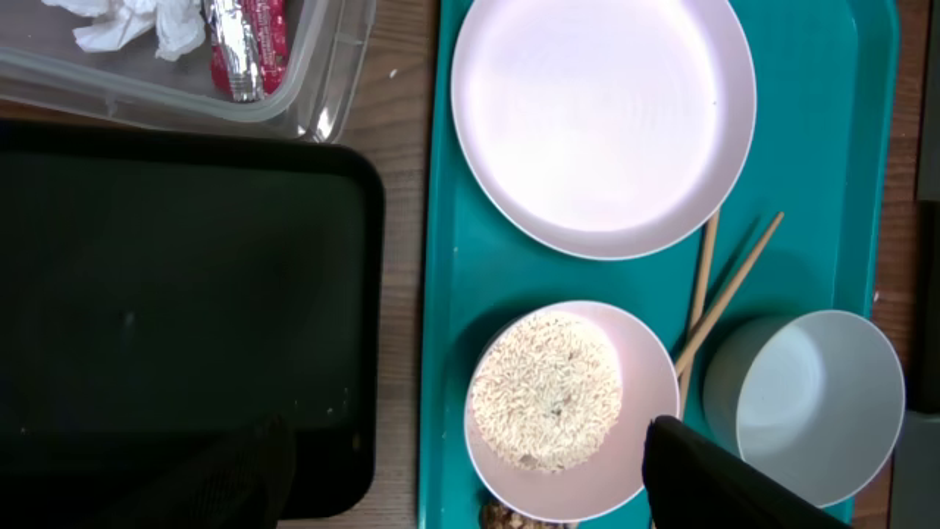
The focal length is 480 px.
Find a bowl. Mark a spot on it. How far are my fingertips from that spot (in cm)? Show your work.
Where the fingertips would meet: pixel (466, 434), depth ≈ 9.5 cm
Bowl: pixel (804, 376), depth ≈ 32.5 cm
Forward = object depth − fingertip depth = 32.5 − 9.5 = 23.0 cm
Right of the fingertips ≈ 23.0 cm
Down from the fingertips ≈ 4.3 cm
Total distance = √(forward² + right² + down²) = √(23.0² + 23.0² + 4.3²) = 32.8 cm
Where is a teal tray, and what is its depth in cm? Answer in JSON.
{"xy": [824, 41], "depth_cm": 31.8}
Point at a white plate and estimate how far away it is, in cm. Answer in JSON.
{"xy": [605, 88], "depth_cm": 28.7}
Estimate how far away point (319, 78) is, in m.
0.256
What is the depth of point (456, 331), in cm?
28.4
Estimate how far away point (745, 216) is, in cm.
31.4
